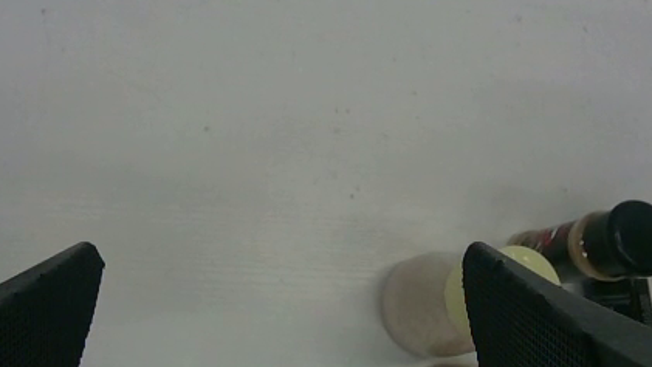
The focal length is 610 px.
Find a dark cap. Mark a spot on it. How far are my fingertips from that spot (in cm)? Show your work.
Where the fingertips would meet: at (273, 282), depth ≈ 14.8 cm
Dark cap: at (629, 240), depth ≈ 31.2 cm
Ahead = object depth − fingertip depth = 31.2 − 14.8 = 16.4 cm
Right of the fingertips ≈ 17.6 cm
Down from the fingertips ≈ 0.6 cm
Straight-line distance = √(ahead² + right² + down²) = √(16.4² + 17.6² + 0.6²) = 24.1 cm
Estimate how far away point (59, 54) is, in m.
0.364
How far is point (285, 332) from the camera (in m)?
0.360
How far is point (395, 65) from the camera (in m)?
0.422
